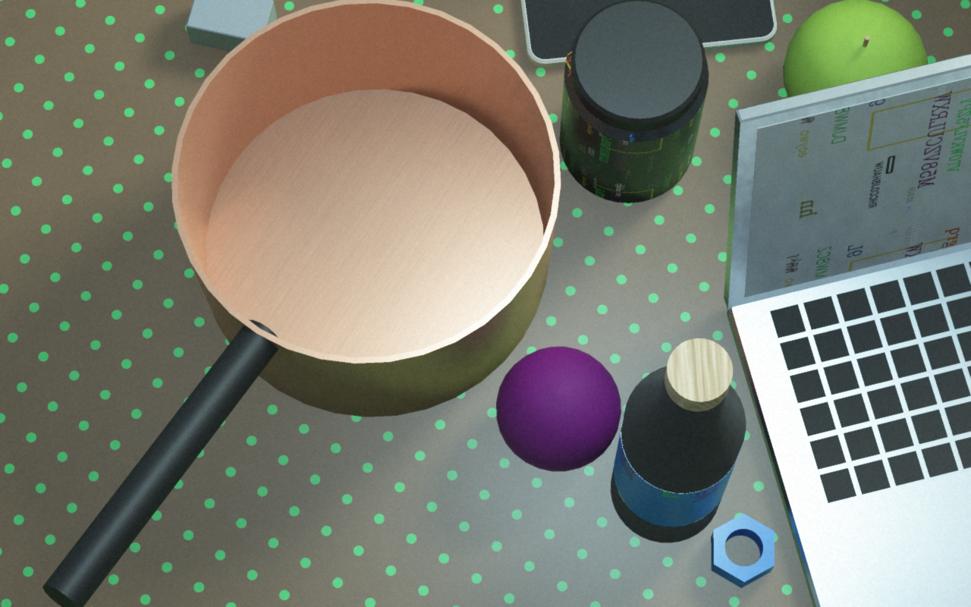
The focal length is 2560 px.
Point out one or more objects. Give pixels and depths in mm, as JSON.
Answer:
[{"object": "block", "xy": [227, 21], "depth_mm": 1438}, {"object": "bottle", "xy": [678, 445], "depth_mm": 1217}]

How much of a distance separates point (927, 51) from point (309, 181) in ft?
1.179

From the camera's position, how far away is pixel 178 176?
131.8 cm

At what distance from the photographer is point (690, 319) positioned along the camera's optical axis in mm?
1411

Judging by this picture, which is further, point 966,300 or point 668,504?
point 966,300

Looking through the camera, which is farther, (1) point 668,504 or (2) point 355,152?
(2) point 355,152

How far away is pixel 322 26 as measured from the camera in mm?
1362

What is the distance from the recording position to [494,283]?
4.637 feet

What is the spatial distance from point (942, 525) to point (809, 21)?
284 millimetres

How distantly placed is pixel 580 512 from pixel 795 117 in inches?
10.30

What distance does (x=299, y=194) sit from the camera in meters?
1.429

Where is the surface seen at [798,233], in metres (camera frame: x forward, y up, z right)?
(1.346, 0.037, 0.165)

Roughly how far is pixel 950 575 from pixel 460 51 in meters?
0.381

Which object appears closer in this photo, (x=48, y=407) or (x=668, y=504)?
(x=668, y=504)

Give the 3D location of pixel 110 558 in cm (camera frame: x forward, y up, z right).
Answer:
(123.3, -12.3, -18.1)

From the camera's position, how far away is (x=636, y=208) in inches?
56.34

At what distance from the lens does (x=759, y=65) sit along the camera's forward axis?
4.780 ft

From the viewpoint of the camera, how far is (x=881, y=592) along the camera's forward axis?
1353 mm
